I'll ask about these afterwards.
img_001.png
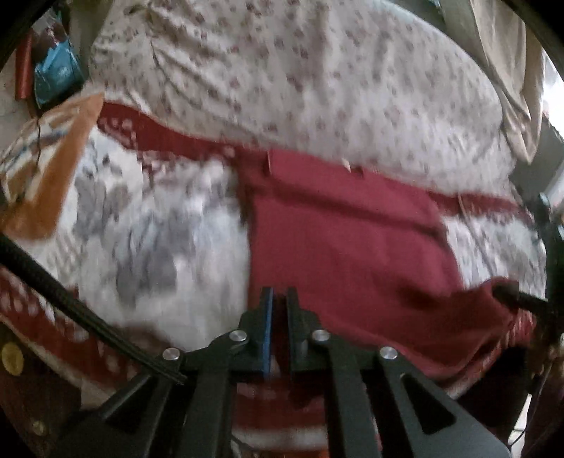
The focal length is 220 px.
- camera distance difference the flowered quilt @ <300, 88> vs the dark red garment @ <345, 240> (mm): 138
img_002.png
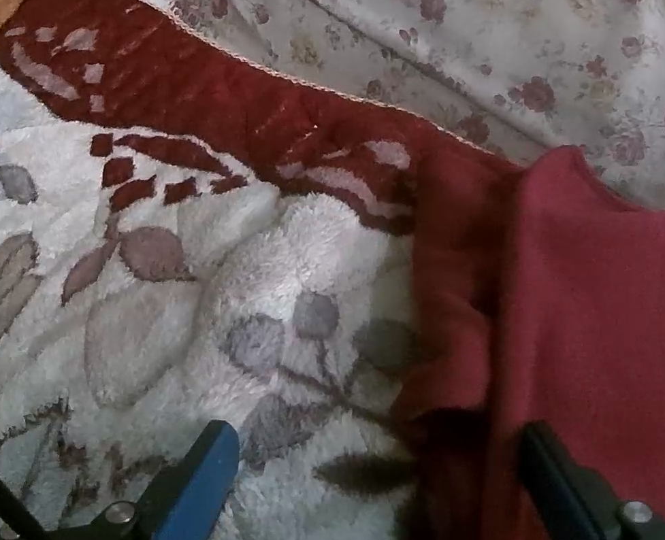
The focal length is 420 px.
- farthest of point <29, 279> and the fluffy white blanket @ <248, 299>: point <29, 279>
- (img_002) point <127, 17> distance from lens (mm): 260
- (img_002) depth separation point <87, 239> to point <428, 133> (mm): 65
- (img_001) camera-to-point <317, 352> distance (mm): 71
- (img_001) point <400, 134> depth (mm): 460
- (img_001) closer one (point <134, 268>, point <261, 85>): point <134, 268>
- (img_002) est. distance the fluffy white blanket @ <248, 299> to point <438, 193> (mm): 95
